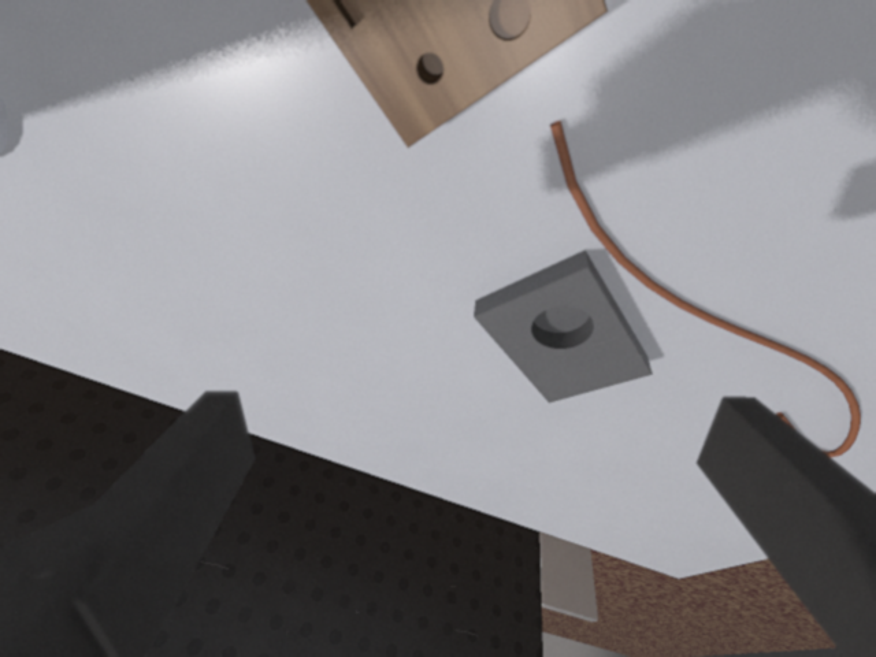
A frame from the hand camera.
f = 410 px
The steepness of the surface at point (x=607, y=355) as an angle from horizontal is 0 degrees.
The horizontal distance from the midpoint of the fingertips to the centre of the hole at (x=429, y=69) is 5.6 cm.
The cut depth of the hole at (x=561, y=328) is 1.2 cm.
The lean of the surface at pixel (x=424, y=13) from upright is 90 degrees.
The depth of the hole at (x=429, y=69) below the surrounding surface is 1.2 cm.
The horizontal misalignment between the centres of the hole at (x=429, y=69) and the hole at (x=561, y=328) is 12.4 cm.
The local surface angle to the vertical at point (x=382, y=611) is 0 degrees.
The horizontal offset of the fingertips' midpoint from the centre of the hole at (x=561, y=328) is 6.8 cm.
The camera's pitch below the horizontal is 44 degrees.
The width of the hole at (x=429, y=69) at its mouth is 0.8 cm.
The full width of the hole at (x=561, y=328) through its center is 2.9 cm.
